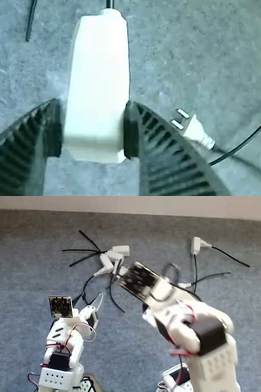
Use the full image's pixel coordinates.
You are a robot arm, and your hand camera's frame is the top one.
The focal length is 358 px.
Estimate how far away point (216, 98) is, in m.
0.36
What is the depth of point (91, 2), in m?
0.33
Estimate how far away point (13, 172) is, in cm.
9.1
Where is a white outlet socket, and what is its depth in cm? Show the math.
Position in the image: (98, 82)
Opposite edges: (68, 86), (129, 86)
Size in pixels = 129 - 68 = 61 px
Physical size: about 2.3 cm
Depth = focal length * physical size / size in pixels = 358 * 2.3 / 61 = 13.5 cm
